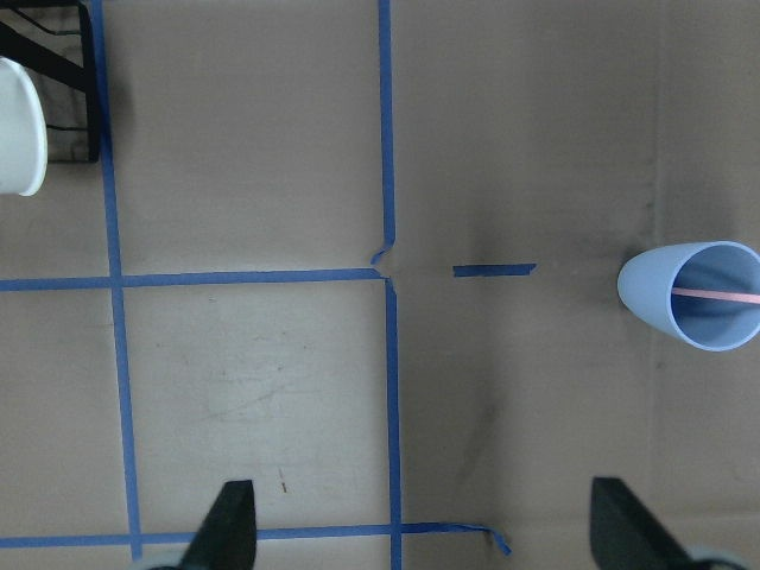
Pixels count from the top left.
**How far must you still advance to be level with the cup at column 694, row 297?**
The fingertips would draw level with the cup at column 694, row 297 after a forward move of 311 millimeters.

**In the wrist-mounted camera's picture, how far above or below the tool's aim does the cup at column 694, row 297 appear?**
The TCP, moving up or down in the tool frame to center on the cup at column 694, row 297, needs to go 16 millimeters up.

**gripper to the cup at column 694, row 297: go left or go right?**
With the gripper as reference, the cup at column 694, row 297 sits to the right.

